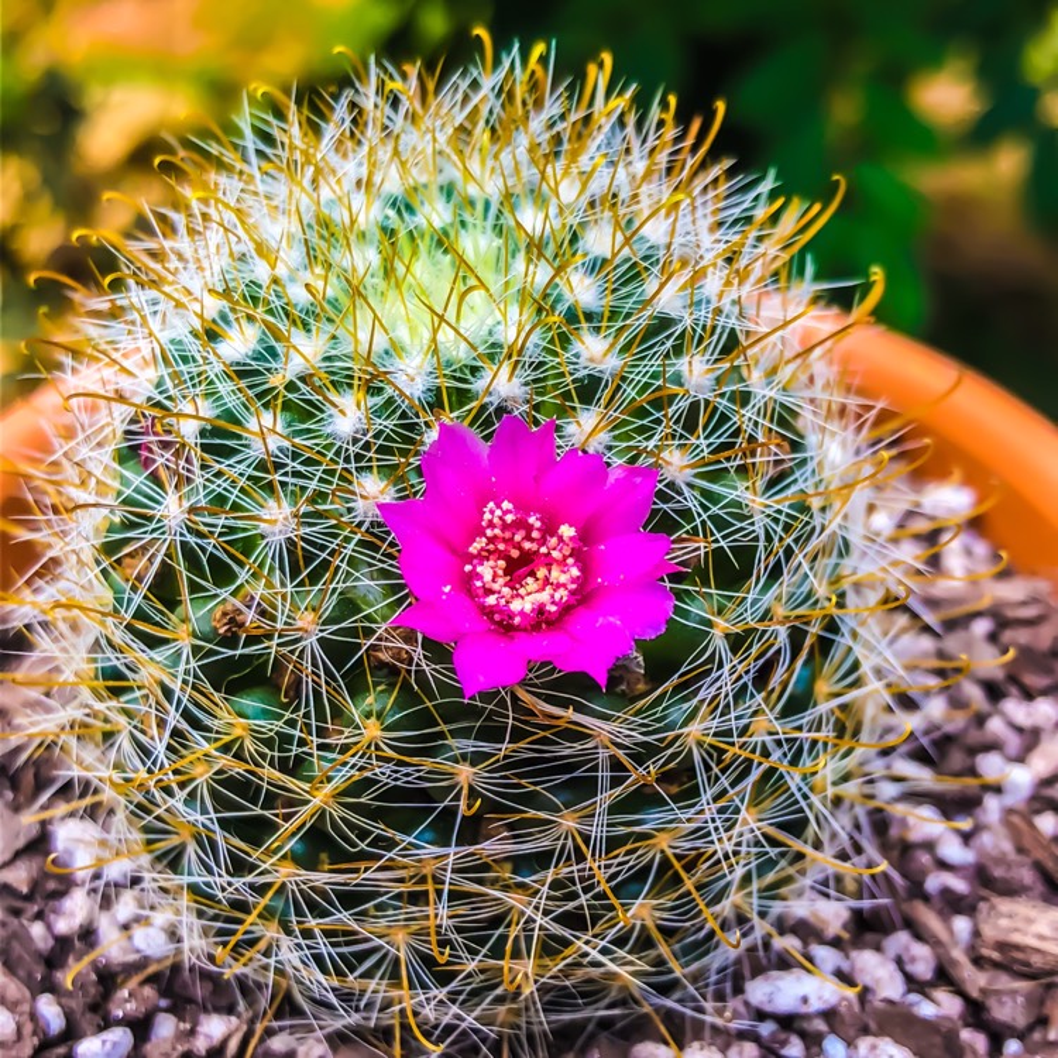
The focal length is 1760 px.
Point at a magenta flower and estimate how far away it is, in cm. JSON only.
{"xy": [531, 555], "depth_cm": 11.9}
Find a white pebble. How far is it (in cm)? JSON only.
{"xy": [793, 993], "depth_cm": 13.6}
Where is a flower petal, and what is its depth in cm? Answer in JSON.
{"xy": [457, 480], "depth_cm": 11.7}
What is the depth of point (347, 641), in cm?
11.9
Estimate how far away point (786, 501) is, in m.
0.128
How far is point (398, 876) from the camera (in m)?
0.123
